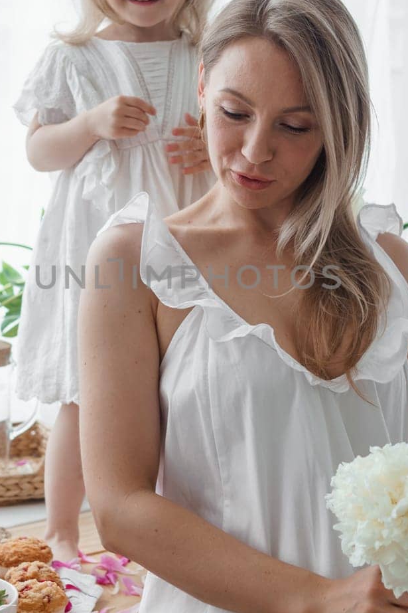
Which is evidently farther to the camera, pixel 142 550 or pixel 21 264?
pixel 21 264

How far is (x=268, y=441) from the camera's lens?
3.48ft

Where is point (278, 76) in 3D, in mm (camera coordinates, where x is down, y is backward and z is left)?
(-239, -1041, -78)

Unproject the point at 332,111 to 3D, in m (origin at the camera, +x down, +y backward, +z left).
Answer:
(-0.21, -1.06, -0.13)

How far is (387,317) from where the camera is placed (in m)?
1.18

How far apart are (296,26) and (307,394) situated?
1.26ft

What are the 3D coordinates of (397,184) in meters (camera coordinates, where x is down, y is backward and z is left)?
(-0.23, -1.91, -0.37)

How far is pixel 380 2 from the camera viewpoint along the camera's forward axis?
193 cm

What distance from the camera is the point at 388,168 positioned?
77.0 inches

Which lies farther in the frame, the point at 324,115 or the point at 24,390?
the point at 24,390

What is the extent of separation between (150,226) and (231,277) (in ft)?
0.37

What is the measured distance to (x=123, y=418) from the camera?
106cm

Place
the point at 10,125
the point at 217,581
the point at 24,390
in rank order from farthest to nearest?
the point at 10,125, the point at 24,390, the point at 217,581

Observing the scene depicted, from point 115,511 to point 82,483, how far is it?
52 cm

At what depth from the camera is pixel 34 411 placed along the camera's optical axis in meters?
1.91

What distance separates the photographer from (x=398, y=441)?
118 cm

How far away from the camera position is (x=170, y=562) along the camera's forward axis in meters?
1.03

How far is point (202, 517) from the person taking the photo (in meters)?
1.10

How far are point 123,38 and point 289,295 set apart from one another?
2.15 ft

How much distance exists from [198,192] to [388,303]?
0.50 m

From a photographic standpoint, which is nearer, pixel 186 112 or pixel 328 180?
pixel 328 180

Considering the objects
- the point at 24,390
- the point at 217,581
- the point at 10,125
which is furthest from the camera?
the point at 10,125

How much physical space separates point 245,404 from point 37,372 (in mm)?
601
